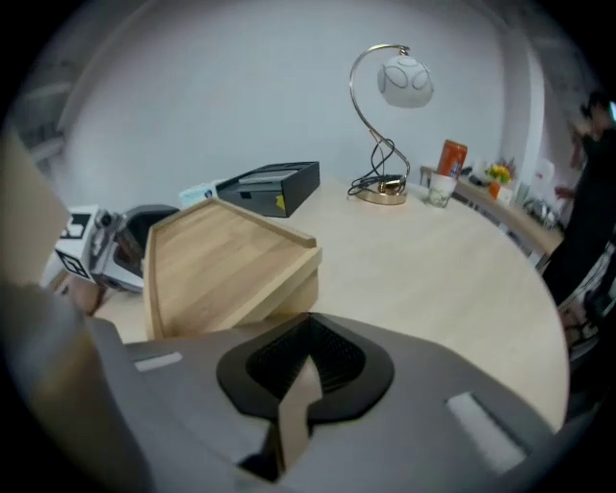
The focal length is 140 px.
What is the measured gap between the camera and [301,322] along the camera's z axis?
0.310 feet

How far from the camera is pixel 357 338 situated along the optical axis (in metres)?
0.070

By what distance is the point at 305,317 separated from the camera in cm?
9.9

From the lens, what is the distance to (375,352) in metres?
0.056

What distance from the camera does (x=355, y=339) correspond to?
0.068 meters

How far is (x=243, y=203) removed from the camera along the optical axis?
32.5 centimetres

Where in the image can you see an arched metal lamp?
(404, 81)
